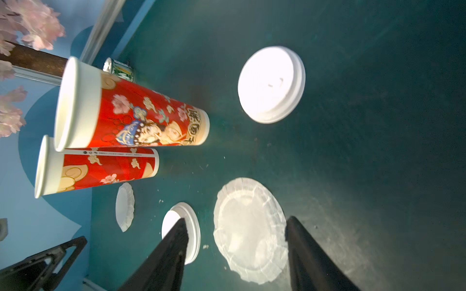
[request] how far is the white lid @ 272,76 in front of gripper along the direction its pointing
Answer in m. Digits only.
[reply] 0.149
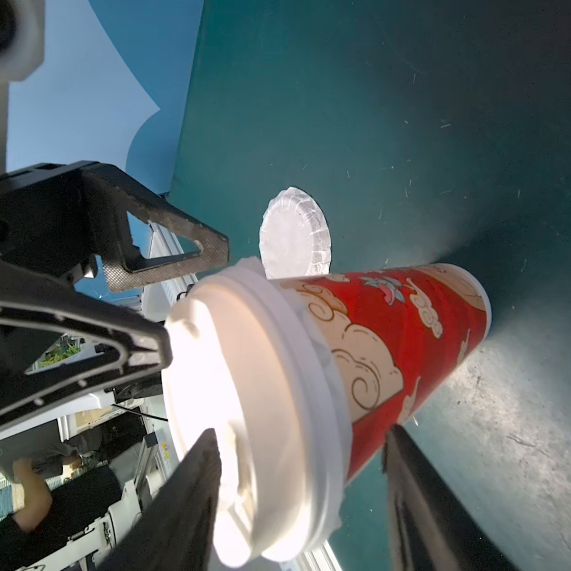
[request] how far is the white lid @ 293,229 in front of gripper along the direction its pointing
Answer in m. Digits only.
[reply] 0.248
